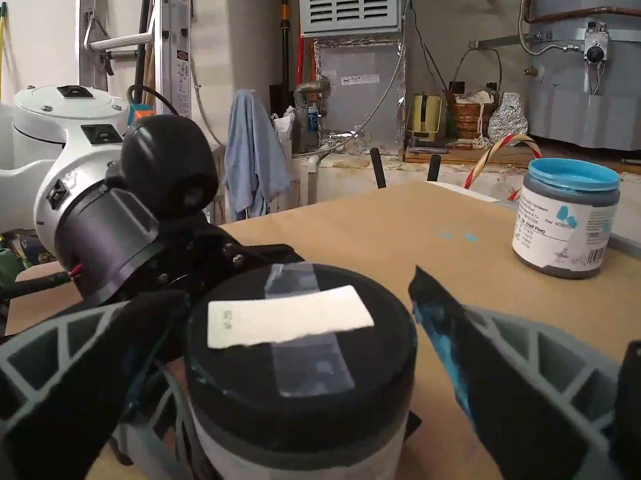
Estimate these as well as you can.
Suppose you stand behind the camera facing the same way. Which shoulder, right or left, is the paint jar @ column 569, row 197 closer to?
right
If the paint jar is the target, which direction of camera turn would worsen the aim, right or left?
left
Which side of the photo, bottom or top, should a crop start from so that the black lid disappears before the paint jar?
bottom
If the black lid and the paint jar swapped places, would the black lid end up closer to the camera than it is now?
no
